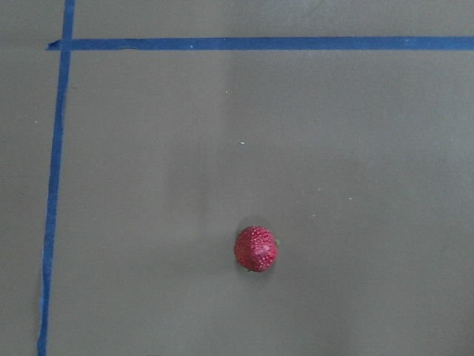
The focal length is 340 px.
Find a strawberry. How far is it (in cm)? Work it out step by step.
Position in the image: (255, 251)
Opposite edges: (238, 237), (273, 260)
Apparent span = √((273 - 238)² + (260 - 237)²) = 42 px
Real span ≈ 3.0 cm
Depth = focal length · real span / apparent span = 340 · 3.0 / 42 = 24.3 cm
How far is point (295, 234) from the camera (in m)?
0.259
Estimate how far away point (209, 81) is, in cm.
27.3
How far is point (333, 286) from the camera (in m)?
0.253
